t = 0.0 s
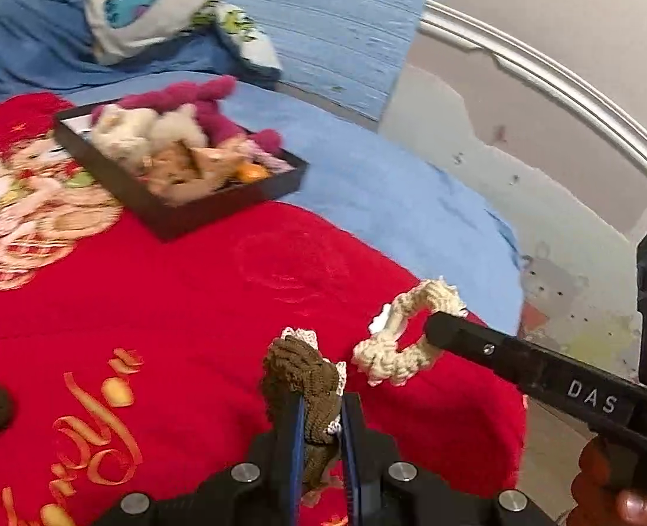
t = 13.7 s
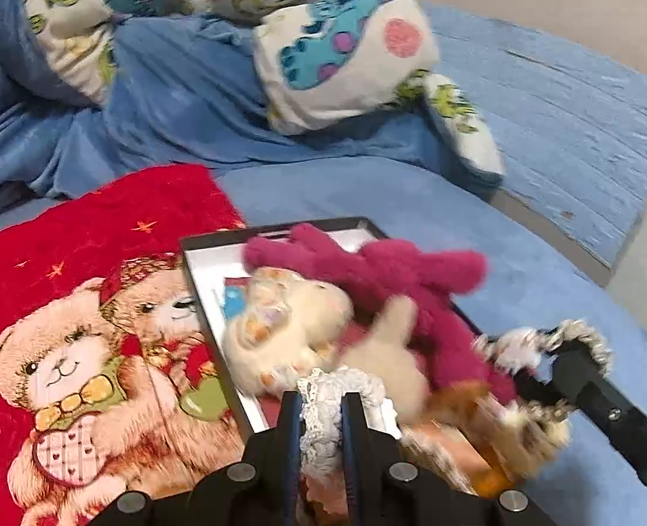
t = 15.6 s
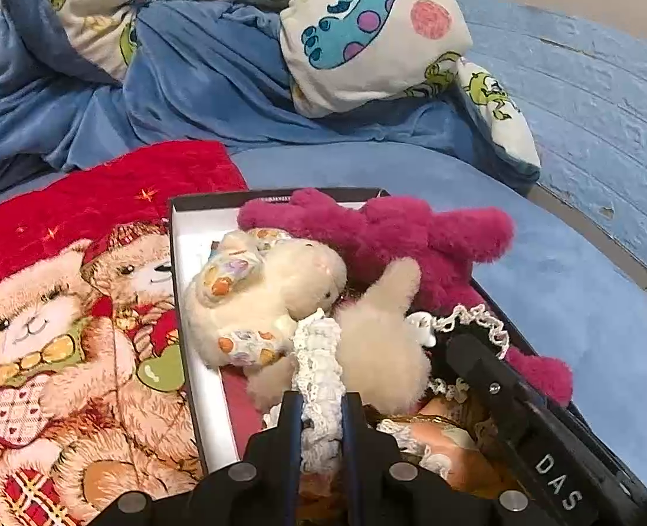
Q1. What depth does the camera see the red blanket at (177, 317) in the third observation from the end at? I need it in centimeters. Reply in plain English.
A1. Around 24.8 centimeters.

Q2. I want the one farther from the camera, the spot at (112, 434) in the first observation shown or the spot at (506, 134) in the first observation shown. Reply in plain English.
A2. The spot at (506, 134) in the first observation shown, I'd say.

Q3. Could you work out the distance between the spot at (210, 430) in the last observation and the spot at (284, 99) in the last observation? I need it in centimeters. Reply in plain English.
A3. 59.4 centimeters

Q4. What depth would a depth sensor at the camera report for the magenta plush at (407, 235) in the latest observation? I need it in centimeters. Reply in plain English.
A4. About 21.2 centimeters.

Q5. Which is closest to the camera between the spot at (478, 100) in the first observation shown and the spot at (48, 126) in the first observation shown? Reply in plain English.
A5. Going with the spot at (48, 126) in the first observation shown.

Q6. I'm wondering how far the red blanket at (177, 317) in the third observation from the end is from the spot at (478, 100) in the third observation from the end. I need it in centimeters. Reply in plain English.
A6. ~81.8 centimeters

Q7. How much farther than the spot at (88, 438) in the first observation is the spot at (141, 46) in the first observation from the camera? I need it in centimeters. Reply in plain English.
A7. My estimate is 50.5 centimeters.

